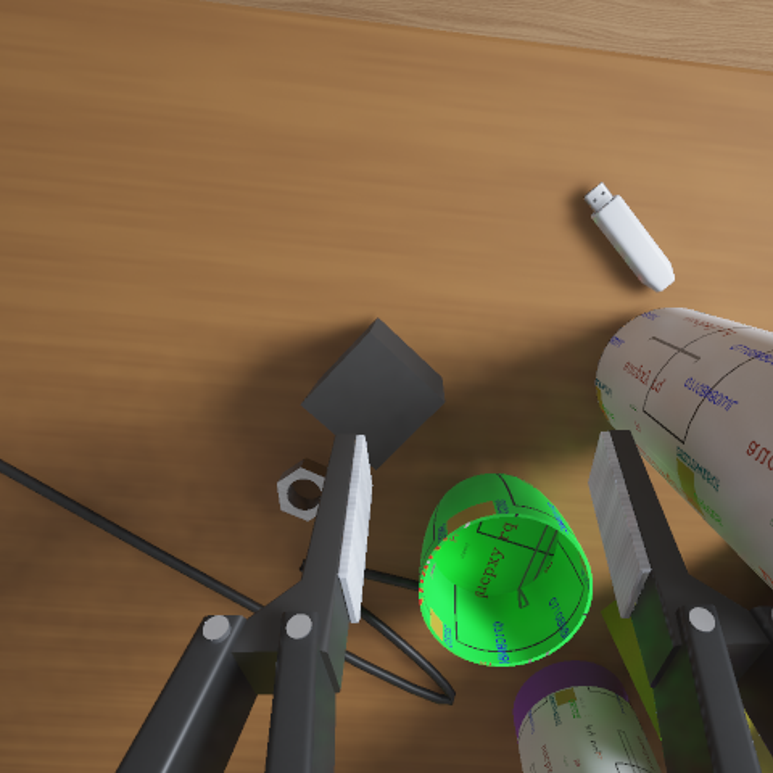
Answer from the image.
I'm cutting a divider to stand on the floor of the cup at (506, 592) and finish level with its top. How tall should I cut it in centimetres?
4cm.

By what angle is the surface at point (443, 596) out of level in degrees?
84 deg.

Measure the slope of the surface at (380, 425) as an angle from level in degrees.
0 deg.

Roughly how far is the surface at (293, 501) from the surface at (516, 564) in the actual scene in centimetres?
9cm.

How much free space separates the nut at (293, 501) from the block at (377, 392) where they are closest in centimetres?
2cm.

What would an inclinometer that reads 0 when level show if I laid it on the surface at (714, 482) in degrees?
90 deg.

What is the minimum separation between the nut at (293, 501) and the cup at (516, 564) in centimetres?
4cm.

